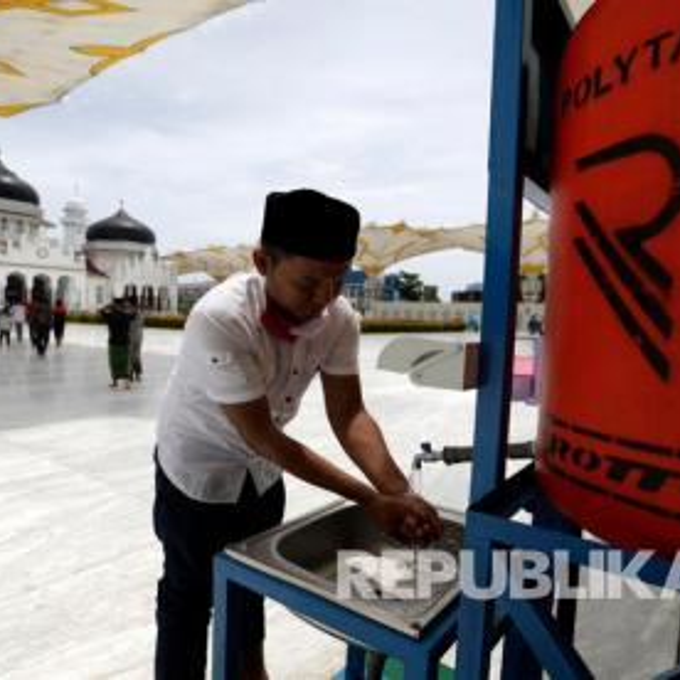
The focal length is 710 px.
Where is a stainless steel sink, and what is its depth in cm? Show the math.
Pixel: (321, 565)
Opposite edges: (227, 548), (457, 590)
Apparent span = √((457 - 227)² + (590 - 548)²) = 234 px
Physical span ≈ 48.4 cm
Depth = focal length · physical span / apparent span = 710 · 48.4 / 234 = 146.9 cm
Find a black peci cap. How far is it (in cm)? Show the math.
Pixel: (311, 225)
Opposite edges: (264, 213), (356, 237)
Apparent span = √((356 - 264)² + (237 - 213)²) = 95 px
Physical span ≈ 16.6 cm
Depth = focal length · physical span / apparent span = 710 · 16.6 / 95 = 124.1 cm
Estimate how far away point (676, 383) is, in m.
0.80
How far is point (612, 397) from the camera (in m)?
0.87
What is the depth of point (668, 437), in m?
0.80
